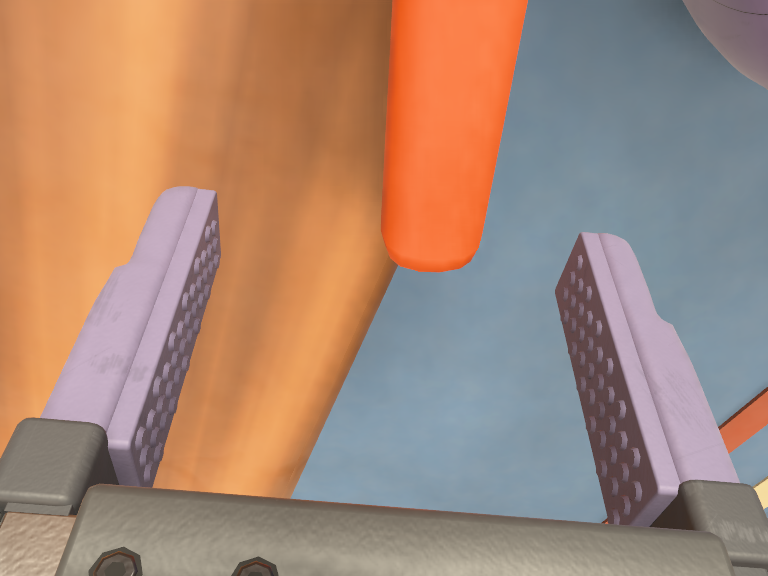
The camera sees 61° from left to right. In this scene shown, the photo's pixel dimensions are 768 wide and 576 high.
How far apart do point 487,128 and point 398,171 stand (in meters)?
0.021

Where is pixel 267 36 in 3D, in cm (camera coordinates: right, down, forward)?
(-2.6, -5.5, 14.4)

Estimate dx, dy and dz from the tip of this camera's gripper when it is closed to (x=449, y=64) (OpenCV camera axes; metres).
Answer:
(0.010, -0.032, -0.010)

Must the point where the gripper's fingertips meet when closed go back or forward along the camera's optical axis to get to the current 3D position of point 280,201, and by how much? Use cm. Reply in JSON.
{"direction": "forward", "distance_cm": 4.5}

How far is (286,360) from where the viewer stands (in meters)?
0.222

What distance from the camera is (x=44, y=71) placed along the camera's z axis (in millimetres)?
150

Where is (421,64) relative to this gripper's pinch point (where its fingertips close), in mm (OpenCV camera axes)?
(5, -32, -9)

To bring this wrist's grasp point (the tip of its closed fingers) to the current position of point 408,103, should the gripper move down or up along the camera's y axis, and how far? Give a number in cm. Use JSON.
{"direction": "up", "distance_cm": 2.7}

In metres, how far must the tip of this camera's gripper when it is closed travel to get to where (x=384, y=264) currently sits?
0.063

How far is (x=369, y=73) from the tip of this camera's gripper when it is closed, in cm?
4.5

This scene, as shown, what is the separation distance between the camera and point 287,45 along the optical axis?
0.475 ft

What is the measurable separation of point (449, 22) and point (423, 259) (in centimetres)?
5.6

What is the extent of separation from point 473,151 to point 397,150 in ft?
0.052

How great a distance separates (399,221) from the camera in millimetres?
149

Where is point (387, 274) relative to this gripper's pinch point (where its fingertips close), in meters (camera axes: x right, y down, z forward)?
(-0.001, 0.005, 0.070)

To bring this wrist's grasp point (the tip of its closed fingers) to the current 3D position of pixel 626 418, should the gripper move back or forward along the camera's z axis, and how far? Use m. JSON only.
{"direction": "back", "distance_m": 0.031}

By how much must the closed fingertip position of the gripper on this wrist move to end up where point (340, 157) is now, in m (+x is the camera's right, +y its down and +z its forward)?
(-0.013, -0.024, 0.035)

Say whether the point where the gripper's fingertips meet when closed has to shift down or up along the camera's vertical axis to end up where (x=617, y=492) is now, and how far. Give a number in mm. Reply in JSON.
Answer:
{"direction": "down", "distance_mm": 40}

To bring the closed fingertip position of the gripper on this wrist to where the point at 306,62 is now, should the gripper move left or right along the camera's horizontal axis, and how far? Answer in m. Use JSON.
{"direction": "left", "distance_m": 0.020}

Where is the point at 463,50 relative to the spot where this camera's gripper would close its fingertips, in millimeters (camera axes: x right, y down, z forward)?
(12, -34, -12)
